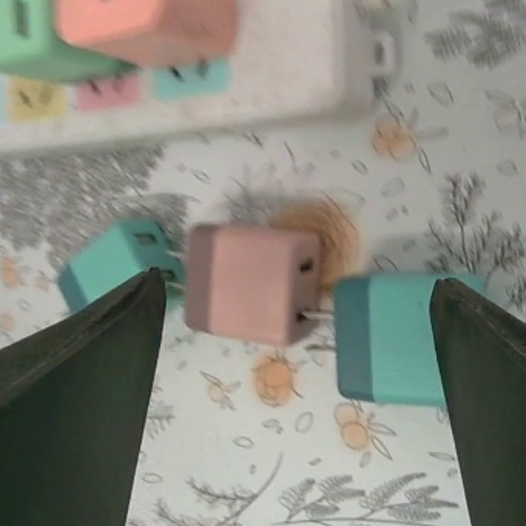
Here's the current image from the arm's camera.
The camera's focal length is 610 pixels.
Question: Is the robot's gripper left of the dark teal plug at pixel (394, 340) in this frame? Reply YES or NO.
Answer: YES

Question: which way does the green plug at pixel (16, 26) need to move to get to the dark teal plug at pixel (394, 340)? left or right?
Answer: right

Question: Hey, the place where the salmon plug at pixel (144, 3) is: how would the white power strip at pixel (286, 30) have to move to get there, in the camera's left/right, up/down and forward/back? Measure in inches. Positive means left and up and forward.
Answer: 1.6, 0.0, -1.0

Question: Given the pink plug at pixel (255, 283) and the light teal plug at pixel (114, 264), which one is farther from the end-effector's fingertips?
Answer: light teal plug

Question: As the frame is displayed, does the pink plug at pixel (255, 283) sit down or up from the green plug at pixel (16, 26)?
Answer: down

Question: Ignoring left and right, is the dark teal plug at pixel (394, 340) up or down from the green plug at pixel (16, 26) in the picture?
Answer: down

